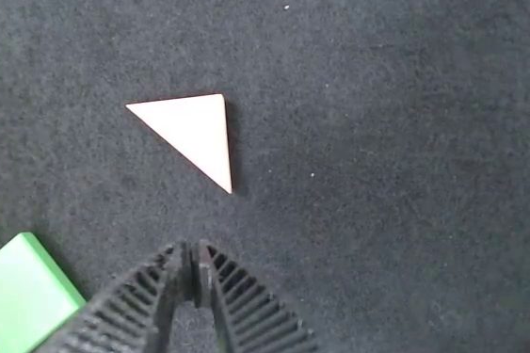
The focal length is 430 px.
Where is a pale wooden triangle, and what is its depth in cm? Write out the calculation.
Location: (192, 133)
Endpoints: (177, 150), (223, 96)
Apparent span = √((223 − 177)² + (150 − 96)²) = 71 px
Real span ≈ 2.7 cm
Depth = focal length × real span / apparent span = 430 × 2.7 / 71 = 16.4 cm
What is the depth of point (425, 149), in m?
0.16
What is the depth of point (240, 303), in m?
0.10
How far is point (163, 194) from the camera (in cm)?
16.4
